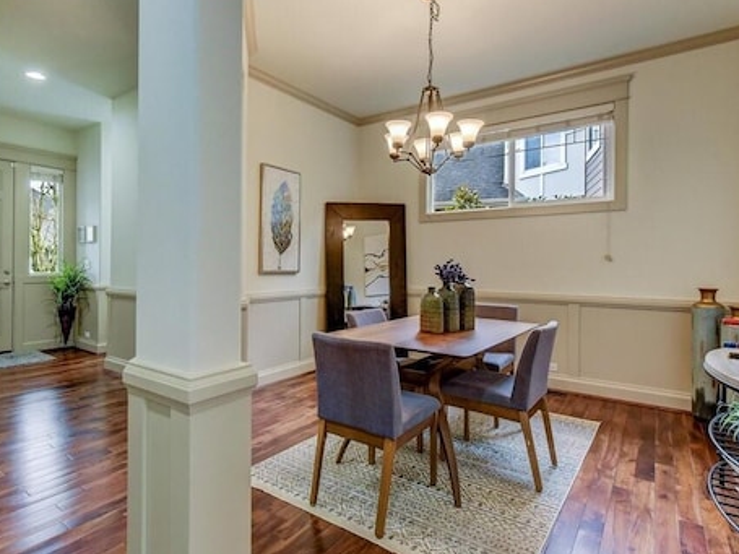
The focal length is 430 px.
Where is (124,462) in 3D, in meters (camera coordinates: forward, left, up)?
(2.47, 1.46, -1.10)

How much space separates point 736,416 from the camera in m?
2.72

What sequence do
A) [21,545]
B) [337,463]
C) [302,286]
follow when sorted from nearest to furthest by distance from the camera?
1. [21,545]
2. [337,463]
3. [302,286]

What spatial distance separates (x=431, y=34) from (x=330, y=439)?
3.09 metres

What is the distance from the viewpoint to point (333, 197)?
4918mm

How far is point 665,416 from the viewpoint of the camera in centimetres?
360

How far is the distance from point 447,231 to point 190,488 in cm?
407

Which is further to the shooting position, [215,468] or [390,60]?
[390,60]

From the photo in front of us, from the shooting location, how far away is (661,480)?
8.45 ft

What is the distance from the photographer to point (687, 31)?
3.47 meters

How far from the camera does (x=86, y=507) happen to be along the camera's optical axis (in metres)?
2.00

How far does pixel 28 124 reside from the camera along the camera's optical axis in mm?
4944

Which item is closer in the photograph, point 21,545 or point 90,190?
point 21,545

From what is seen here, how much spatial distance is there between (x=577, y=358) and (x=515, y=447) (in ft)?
5.10

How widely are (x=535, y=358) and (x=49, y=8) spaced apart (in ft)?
12.8

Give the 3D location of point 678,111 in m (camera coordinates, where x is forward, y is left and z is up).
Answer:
(3.69, -2.45, 1.34)

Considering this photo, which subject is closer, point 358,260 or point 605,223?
point 605,223

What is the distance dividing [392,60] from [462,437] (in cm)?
311

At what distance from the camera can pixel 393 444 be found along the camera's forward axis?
2.00 meters

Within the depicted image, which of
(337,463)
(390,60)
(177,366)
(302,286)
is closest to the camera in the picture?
(177,366)

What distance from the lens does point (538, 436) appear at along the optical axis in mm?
3074

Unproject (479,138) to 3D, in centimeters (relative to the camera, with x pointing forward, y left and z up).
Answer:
(458, -112, 144)

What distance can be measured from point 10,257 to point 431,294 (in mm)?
5262
